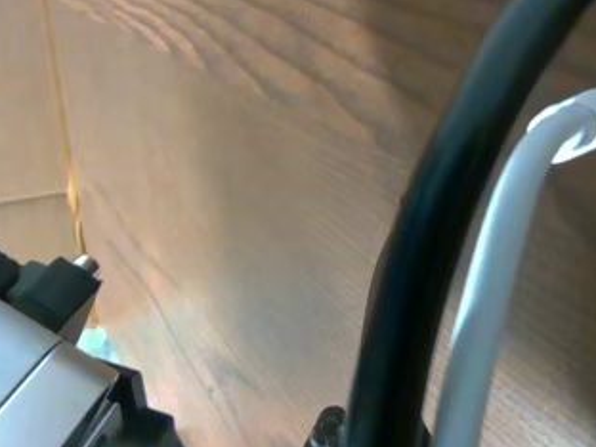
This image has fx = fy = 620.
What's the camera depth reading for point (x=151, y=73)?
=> Estimated at 18.0 in.
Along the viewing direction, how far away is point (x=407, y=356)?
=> Around 2.5 in.
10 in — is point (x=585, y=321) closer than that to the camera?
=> yes
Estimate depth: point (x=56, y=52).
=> Around 31.6 in.
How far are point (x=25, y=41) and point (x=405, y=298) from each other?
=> The distance is about 33.6 in.
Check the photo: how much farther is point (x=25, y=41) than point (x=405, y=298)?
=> Point (x=25, y=41) is 29.3 in farther back.
